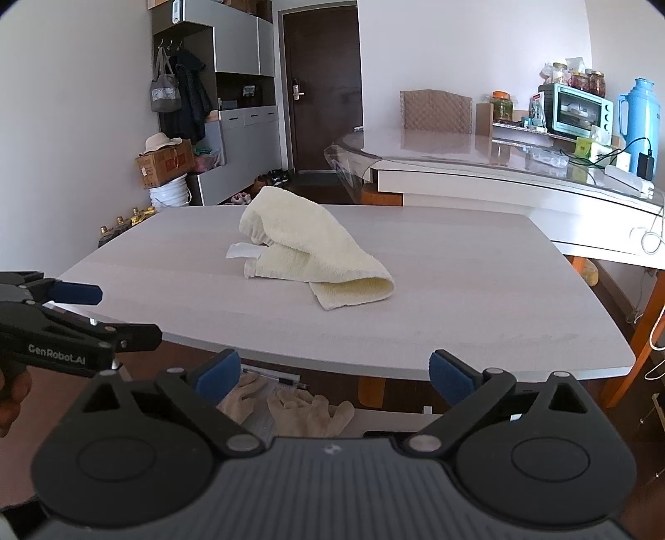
How much depth separates the spot at pixel 402,33 from the spot at pixel 264,74? 132.8 cm
How far does the spot at pixel 140,390 lie from the point of view of this shot? 7.1 cm
Tell me how far into the scene the spot at pixel 217,267 sits, measured from the camera. 38.2 cm
If I'm looking through this camera, how far away is the spot at pixel 323,332? 26.6 cm
